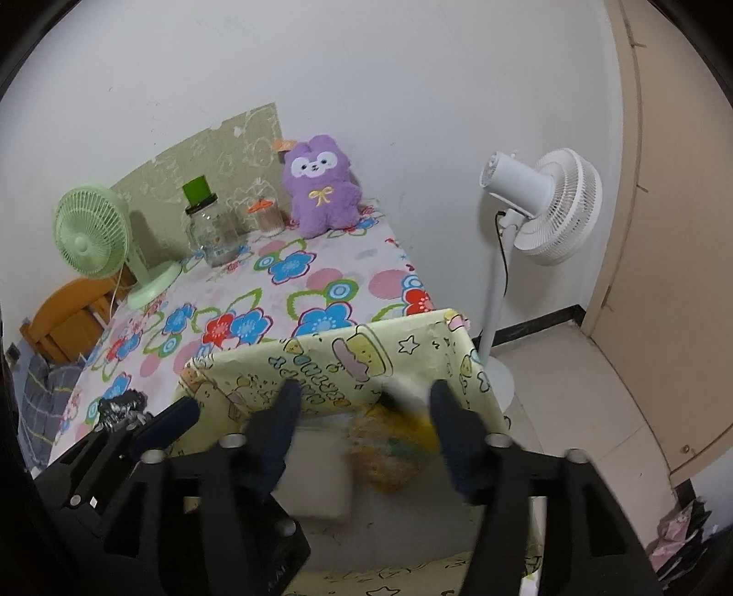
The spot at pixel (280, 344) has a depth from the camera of 17.2 cm.
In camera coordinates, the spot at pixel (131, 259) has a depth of 47.4 cm.
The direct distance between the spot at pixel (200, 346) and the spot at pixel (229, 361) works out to 21.4 cm.
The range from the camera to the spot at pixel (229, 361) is 17.5 cm.
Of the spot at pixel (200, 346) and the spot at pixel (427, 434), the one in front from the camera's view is the spot at pixel (427, 434).
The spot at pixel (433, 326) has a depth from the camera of 16.9 cm.
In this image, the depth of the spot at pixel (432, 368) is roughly 18.7 cm.
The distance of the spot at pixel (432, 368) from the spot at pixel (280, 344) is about 10.2 cm.
